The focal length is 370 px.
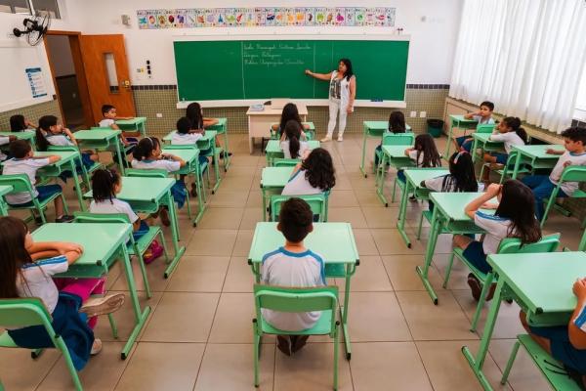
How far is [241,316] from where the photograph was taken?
2705mm

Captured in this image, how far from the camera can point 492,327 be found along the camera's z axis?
2.08 metres

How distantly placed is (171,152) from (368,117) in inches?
194

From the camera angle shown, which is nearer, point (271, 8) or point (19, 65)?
point (19, 65)

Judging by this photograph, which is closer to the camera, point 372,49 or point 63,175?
point 63,175

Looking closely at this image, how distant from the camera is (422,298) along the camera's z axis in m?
2.89

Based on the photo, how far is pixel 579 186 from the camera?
401cm

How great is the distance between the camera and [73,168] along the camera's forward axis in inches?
161

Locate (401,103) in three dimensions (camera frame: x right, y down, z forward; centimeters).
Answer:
(222, -188, 745)

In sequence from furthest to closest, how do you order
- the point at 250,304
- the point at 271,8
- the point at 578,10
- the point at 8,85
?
the point at 271,8
the point at 8,85
the point at 578,10
the point at 250,304

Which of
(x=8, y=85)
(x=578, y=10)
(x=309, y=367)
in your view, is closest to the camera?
(x=309, y=367)

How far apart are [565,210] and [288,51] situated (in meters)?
5.34

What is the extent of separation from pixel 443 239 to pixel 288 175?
1.72 m

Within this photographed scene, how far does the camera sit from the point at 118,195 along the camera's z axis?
2914 millimetres

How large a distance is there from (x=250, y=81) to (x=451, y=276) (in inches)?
224

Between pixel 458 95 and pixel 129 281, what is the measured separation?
6698mm

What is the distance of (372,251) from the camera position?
3523mm

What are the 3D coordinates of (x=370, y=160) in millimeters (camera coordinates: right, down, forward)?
(1283, -573, 6047)

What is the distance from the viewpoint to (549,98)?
14.8ft

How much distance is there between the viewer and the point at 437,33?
281 inches

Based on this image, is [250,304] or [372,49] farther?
[372,49]

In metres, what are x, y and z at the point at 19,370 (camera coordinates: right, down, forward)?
(-1.69, 1.08, 2.26)

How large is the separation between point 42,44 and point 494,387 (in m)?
7.65
